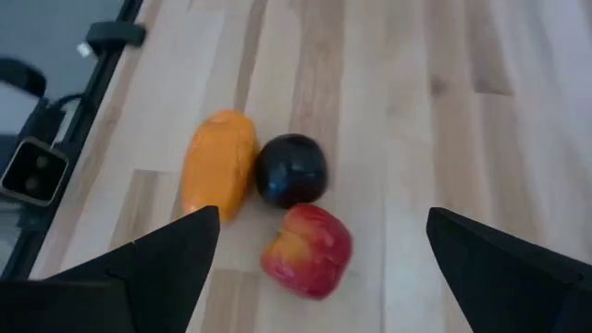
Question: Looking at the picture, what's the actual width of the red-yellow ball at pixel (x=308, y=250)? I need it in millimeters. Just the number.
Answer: 49

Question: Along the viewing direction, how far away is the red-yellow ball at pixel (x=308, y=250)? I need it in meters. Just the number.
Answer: 0.193

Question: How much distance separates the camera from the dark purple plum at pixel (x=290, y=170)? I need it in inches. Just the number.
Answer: 8.4

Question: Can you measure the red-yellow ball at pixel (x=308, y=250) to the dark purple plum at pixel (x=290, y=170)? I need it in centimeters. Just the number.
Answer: 5.6

